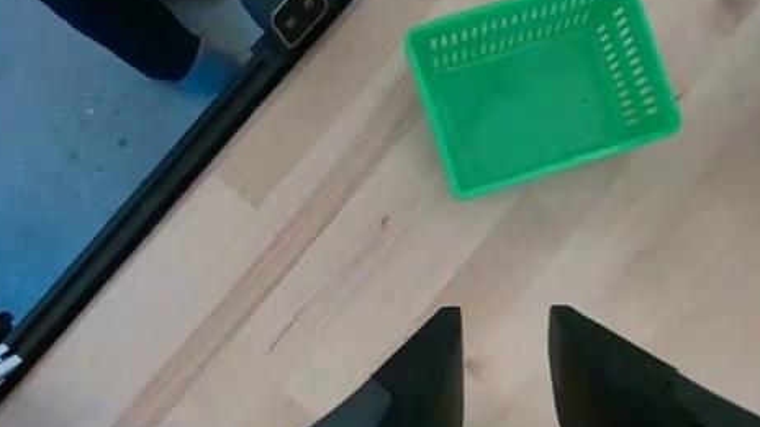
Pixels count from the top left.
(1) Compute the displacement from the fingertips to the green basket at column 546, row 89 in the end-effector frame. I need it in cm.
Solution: right: 5.4 cm, then up: 2.3 cm, then forward: 31.5 cm
